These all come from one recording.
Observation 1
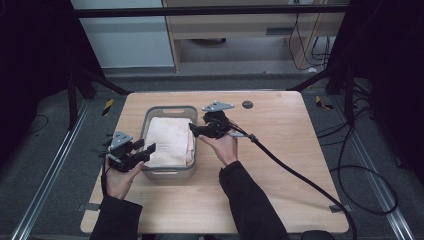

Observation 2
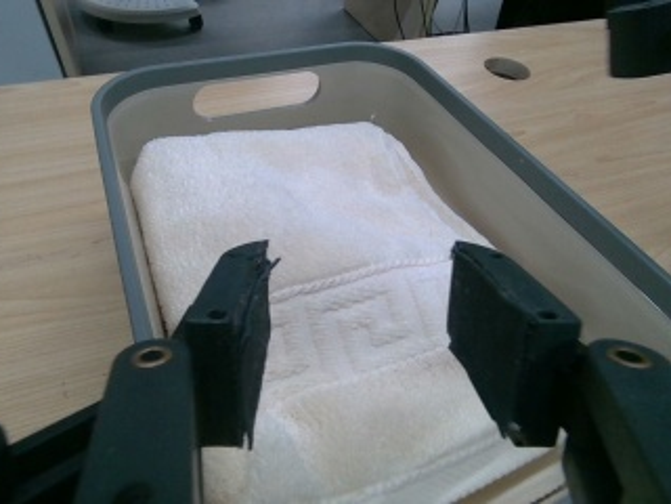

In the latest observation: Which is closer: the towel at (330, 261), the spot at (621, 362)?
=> Closer: the spot at (621, 362)
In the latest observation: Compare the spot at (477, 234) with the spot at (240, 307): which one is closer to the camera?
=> The nearer one is the spot at (240, 307).
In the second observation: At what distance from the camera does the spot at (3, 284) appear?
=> Roughly 24.6 centimeters from the viewpoint.
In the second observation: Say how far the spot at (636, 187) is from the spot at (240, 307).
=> 39.7 centimeters
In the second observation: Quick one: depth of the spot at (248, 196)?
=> Roughly 21.9 centimeters.
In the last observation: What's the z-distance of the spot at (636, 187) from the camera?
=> Somewhere near 37.4 centimeters.
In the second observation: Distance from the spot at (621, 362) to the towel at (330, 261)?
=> Just about 14.2 centimeters.
